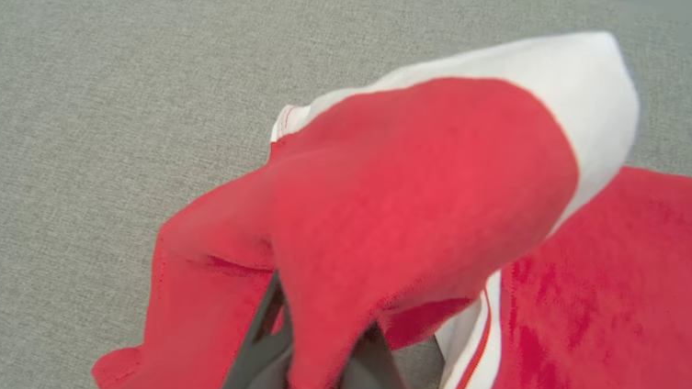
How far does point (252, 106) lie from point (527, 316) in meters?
0.19

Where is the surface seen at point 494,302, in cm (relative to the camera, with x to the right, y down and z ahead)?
(6.5, 4.8, 20.6)

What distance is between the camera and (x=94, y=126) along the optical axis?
27.9cm

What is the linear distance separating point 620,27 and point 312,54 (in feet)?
0.68

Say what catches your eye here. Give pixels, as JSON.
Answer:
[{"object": "garment", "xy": [406, 194]}]

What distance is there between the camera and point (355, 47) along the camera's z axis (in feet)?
1.02

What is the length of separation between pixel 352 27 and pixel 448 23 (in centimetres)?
6.4

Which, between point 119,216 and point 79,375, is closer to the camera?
point 79,375

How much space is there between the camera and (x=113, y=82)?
0.30 metres

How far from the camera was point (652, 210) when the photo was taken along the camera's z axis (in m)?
0.23

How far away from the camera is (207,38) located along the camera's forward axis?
0.32 m

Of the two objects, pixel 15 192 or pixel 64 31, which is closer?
pixel 15 192

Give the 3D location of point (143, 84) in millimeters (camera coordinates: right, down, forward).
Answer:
(-132, -72, 294)

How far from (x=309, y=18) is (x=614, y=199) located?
0.716 ft

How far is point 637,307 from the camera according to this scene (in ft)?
0.69

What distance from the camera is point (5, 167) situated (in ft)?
0.87

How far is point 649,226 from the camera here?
227 mm

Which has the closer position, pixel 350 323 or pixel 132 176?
pixel 350 323
